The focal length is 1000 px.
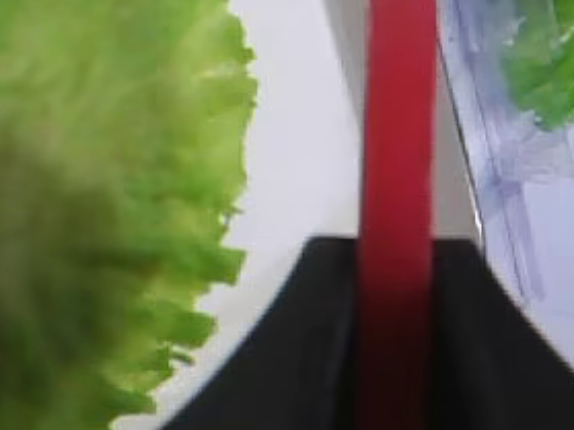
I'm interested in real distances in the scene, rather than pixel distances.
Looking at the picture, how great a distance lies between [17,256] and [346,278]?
0.10m

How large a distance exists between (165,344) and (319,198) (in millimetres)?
79

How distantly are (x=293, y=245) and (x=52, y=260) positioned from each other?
0.288 ft

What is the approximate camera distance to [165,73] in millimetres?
202

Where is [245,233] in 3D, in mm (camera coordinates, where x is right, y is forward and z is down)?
(-10, 253, 4)

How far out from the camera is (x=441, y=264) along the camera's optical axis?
0.356 feet

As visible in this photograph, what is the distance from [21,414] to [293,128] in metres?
0.10

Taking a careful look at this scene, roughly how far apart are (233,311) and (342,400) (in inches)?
6.32

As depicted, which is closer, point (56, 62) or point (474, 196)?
point (56, 62)

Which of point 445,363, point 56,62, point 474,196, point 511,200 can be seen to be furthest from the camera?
point 511,200

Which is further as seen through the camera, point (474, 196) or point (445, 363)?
point (474, 196)

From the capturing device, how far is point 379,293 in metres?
0.10

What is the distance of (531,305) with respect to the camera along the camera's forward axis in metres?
0.37

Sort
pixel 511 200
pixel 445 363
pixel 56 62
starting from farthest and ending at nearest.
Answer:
pixel 511 200
pixel 56 62
pixel 445 363

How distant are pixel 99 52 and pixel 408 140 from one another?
0.335 ft

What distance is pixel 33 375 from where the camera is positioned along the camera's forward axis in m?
0.19

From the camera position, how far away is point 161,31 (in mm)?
199

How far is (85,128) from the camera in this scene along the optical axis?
19.2 centimetres

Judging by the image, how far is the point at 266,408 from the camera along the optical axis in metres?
0.08

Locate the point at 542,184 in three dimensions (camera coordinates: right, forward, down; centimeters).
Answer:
(8.8, 34.4, -1.0)

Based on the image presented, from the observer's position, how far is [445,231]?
29.6 centimetres

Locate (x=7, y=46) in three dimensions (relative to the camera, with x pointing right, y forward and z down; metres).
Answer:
(-0.048, 0.178, -0.029)
